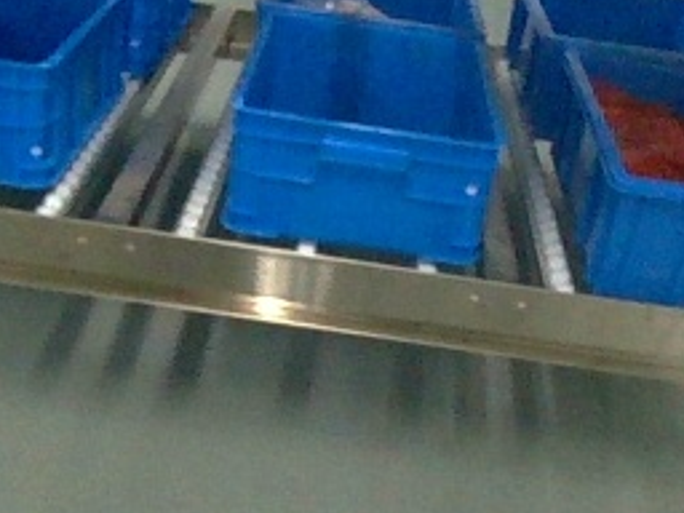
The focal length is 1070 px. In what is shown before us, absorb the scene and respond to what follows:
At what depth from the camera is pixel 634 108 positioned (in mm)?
1635

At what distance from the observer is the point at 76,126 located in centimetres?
142.8

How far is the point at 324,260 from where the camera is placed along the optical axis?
1238 mm

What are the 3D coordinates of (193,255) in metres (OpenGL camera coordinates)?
(-0.172, -0.001, -1.239)

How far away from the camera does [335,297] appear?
1.27 m

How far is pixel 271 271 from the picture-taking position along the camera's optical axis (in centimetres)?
124.8

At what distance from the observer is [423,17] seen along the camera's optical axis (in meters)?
2.12

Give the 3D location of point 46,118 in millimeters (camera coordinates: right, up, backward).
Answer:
(-361, 166, -1312)

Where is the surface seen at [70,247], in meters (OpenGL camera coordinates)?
(-0.313, 0.009, -1.231)

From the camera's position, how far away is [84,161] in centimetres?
144.7

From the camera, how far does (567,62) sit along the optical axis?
1614mm

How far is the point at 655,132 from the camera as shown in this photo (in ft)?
5.21

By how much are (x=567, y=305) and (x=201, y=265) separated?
434 mm
